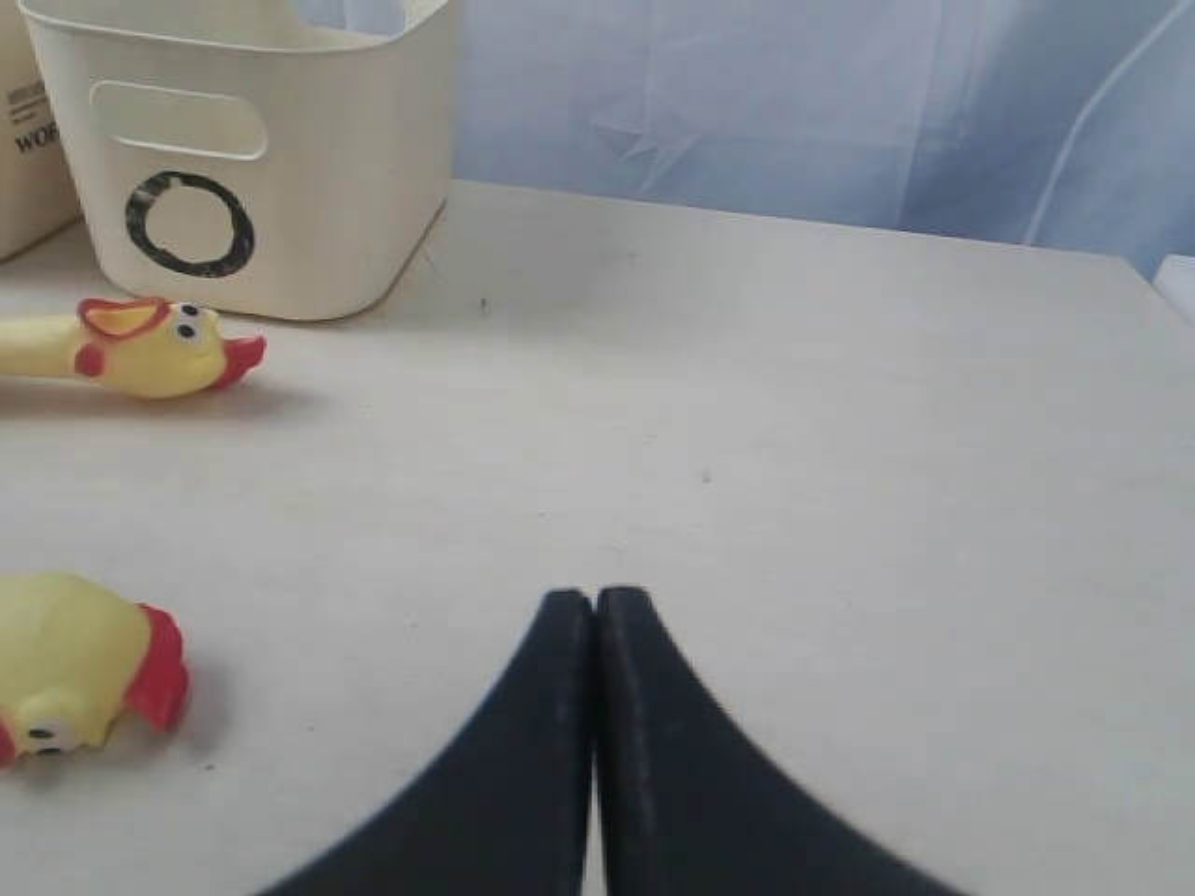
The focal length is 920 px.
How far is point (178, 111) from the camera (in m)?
0.438
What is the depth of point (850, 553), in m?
0.388
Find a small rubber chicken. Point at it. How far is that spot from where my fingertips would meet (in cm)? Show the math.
Where the fingertips would meet: pixel (590, 653), depth ≈ 12.0 cm
Small rubber chicken: pixel (139, 346), depth ≈ 39.4 cm
Ahead = object depth - fingertip depth = 39.4 - 12.0 = 27.4 cm
Right of the fingertips ≈ -19.3 cm
Down from the fingertips ≈ -5.9 cm
Distance = √(ahead² + right² + down²) = √(27.4² + (-19.3)² + (-5.9)²) = 34.0 cm
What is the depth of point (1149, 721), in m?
0.332
